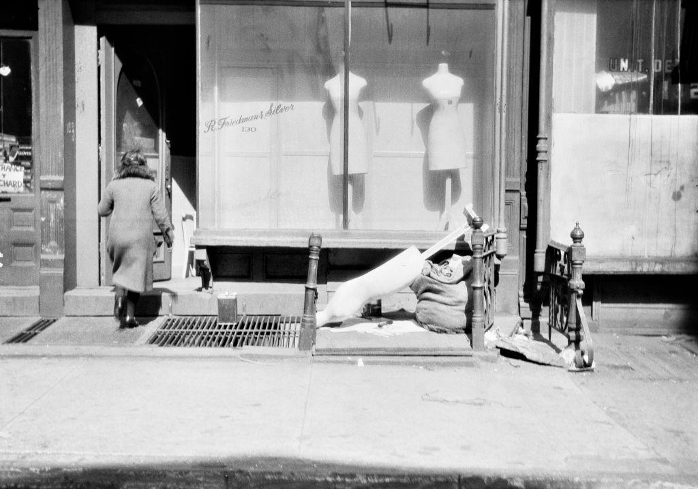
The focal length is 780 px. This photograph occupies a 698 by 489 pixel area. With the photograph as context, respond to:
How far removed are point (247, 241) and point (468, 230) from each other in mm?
2447

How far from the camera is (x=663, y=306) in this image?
8.70 metres

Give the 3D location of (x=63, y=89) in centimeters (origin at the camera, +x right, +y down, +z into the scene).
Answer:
(-317, -172, 868)

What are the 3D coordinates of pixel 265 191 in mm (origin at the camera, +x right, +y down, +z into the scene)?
(-966, -607, 9031)

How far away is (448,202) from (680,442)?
4271 millimetres

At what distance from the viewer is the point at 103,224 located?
9.30 m

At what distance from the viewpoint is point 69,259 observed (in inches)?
349

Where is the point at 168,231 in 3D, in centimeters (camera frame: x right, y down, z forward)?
(-193, -14, 835)

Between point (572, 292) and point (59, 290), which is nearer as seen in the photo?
point (572, 292)

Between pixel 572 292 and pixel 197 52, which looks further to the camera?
pixel 197 52

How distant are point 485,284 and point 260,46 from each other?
3.79 metres

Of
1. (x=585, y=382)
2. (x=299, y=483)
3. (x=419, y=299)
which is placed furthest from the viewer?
(x=419, y=299)

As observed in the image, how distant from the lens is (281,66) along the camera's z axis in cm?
898

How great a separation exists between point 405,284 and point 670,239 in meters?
3.10

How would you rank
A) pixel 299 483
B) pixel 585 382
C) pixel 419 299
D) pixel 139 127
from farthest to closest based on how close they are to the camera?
pixel 139 127 → pixel 419 299 → pixel 585 382 → pixel 299 483

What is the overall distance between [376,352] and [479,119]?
10.6ft

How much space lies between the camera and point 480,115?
8945 millimetres

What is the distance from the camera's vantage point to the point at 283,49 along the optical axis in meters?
8.96

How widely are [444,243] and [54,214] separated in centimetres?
434

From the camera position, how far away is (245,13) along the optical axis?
350 inches

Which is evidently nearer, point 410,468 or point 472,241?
point 410,468

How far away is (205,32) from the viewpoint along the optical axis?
884 cm

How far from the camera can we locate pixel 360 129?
8867 millimetres
